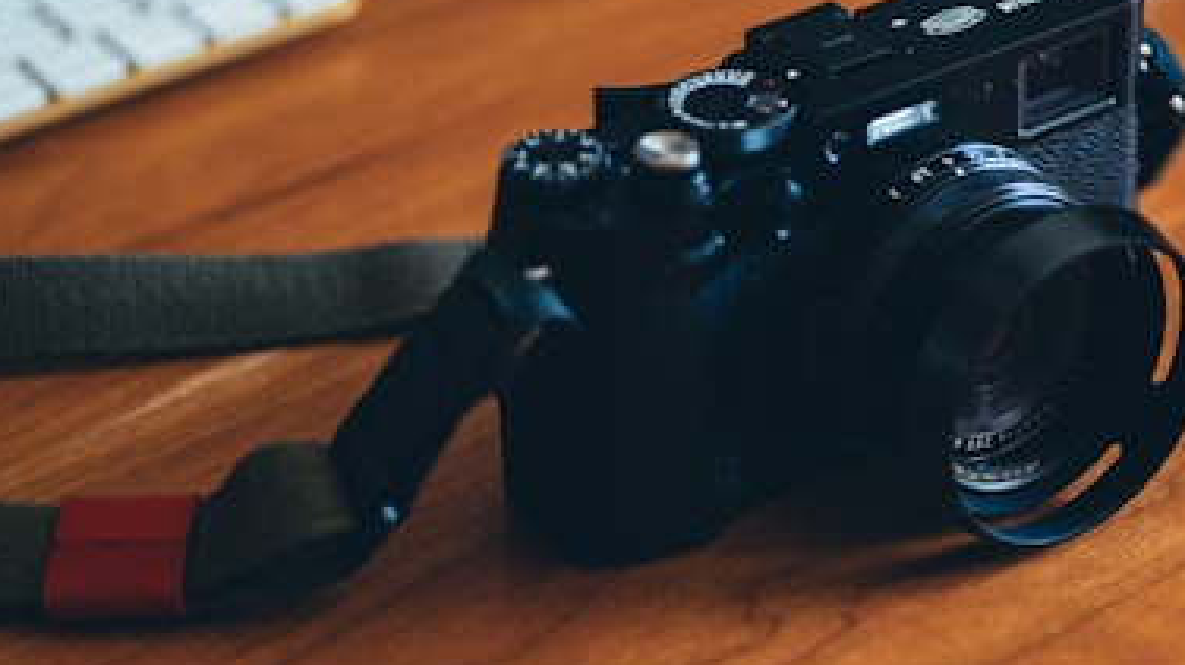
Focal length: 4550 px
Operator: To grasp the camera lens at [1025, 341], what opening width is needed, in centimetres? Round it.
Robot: Something like 6cm.
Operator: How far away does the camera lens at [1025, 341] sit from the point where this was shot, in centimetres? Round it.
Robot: Somewhere near 80cm.
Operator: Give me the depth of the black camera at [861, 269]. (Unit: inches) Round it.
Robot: I'd say 30in.
